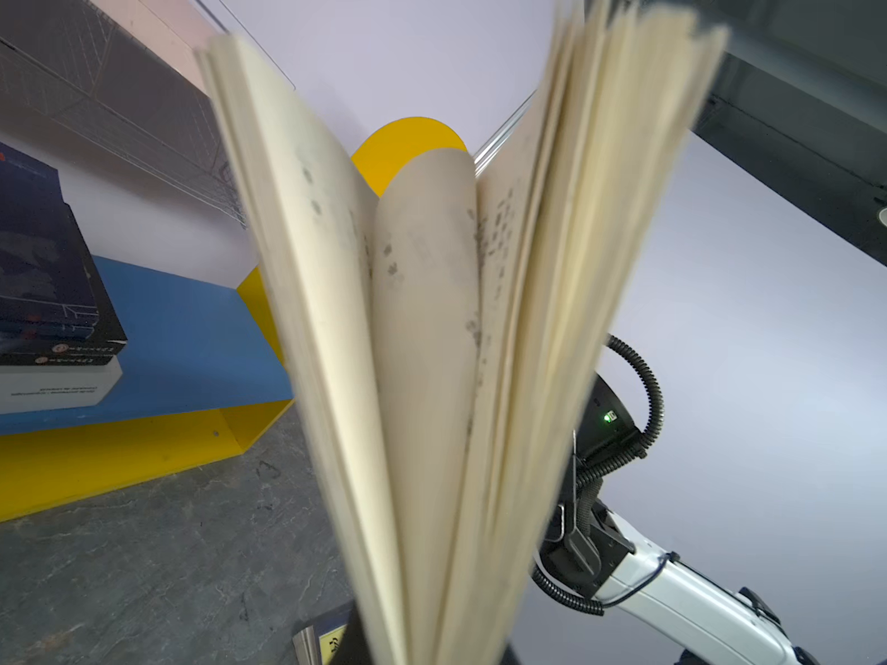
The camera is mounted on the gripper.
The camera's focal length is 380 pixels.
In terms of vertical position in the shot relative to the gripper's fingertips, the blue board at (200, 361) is further up.
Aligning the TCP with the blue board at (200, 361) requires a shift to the left.
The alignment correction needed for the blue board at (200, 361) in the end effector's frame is 246 mm left and 142 mm down.
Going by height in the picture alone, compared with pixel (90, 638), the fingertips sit higher.
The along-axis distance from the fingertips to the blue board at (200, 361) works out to 322 mm.
